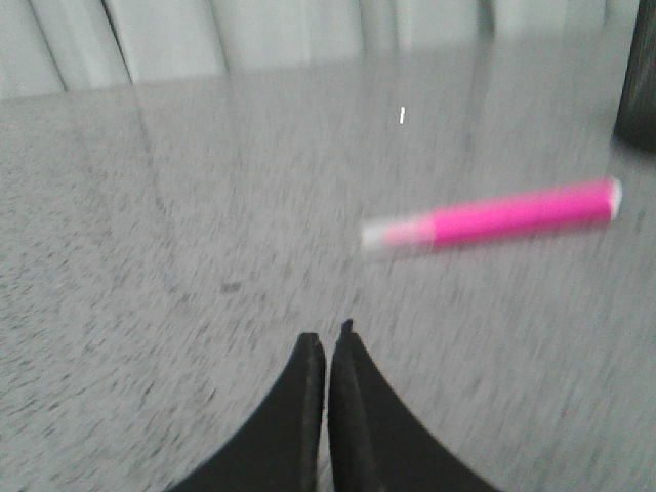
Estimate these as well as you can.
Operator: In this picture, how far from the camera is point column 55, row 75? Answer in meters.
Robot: Approx. 0.54 m
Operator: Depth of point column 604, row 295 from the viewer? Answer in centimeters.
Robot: Approx. 20 cm
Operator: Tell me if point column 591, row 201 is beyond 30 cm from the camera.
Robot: No
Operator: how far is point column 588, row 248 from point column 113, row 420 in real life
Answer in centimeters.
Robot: Approx. 21 cm
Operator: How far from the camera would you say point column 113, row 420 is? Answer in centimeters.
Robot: Approx. 18 cm
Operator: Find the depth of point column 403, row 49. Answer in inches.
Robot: Approx. 22 in
